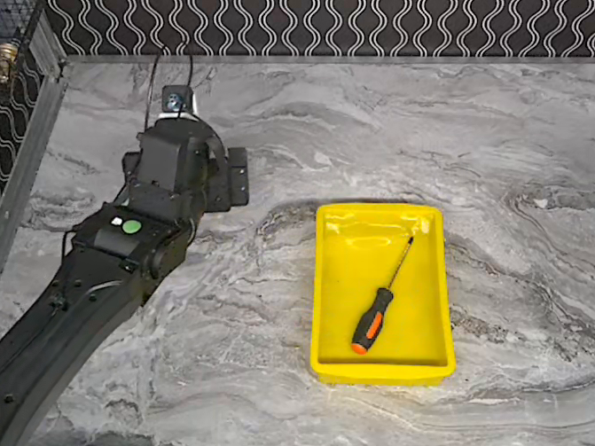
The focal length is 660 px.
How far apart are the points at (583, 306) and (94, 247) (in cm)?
68.4
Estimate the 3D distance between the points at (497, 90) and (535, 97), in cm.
6.7
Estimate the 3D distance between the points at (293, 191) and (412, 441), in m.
0.403
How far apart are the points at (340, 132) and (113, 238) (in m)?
0.598
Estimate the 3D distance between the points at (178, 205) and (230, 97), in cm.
58.5
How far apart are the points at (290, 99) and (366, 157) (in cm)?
17.9
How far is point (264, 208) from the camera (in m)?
1.036
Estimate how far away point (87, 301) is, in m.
0.515
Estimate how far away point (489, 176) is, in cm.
107.1
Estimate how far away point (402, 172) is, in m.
1.073
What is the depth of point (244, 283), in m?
0.955
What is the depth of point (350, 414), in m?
0.843
